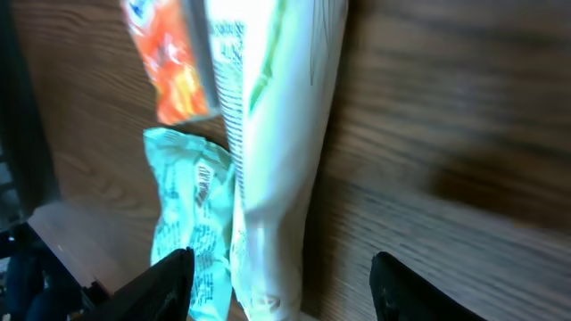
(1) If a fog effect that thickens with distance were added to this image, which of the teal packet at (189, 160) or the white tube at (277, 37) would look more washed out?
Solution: the teal packet
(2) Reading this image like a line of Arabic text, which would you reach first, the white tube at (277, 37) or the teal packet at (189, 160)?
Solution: the white tube
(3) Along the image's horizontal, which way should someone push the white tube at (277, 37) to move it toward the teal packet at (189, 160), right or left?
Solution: left
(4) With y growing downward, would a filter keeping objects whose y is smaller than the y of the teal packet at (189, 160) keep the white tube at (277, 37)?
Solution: yes
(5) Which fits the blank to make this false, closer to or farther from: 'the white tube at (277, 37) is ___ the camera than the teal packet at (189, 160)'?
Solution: farther from
